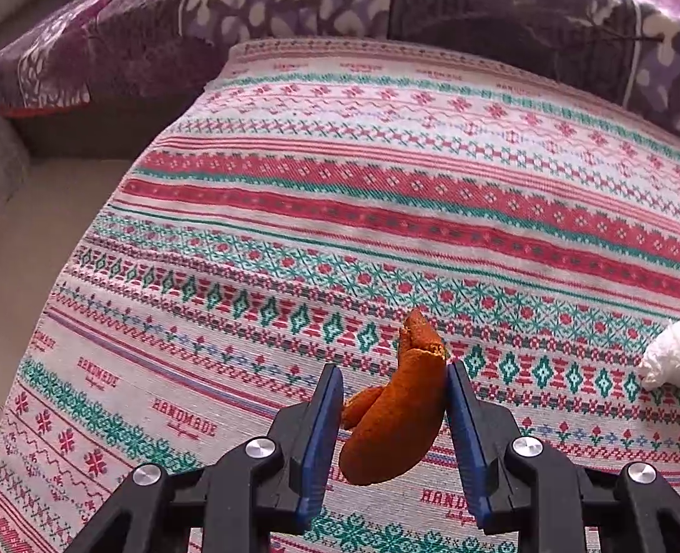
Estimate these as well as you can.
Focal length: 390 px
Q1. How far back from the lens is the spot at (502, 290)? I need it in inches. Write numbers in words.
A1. seven inches

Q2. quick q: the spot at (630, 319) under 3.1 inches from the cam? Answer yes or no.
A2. no

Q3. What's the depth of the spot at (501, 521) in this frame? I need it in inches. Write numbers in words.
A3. two inches

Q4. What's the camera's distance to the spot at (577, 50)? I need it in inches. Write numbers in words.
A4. eleven inches

